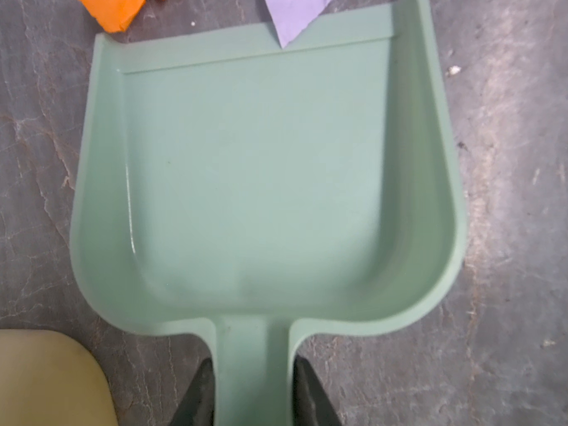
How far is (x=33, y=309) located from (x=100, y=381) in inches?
2.38

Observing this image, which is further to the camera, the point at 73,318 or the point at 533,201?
the point at 73,318

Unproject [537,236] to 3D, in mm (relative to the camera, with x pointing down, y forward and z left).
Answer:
(10, 137, -112)

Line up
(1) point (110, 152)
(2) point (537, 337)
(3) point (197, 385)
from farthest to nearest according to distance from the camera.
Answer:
(2) point (537, 337), (1) point (110, 152), (3) point (197, 385)

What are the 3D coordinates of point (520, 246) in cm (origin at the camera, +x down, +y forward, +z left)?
(1.4, 13.8, -10.6)

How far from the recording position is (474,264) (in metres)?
0.14

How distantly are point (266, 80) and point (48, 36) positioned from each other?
0.12m

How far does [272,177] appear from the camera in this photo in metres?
0.13

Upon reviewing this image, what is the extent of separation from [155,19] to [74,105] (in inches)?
2.44

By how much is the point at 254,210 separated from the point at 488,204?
10.6 cm

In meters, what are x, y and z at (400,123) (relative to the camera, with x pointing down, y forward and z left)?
(-0.035, 0.125, -0.049)

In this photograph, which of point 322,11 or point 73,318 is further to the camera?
point 73,318

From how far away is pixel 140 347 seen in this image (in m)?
0.16

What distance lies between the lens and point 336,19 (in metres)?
0.13

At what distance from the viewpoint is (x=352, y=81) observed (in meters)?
0.13

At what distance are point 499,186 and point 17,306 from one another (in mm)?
273

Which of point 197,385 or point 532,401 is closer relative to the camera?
point 197,385

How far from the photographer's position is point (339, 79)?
0.13 metres

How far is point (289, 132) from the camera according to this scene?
5.02 inches

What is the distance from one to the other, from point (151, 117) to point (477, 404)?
0.21 m

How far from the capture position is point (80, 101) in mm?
141

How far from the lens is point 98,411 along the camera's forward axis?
0.488ft

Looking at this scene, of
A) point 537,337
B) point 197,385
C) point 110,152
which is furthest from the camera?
point 537,337
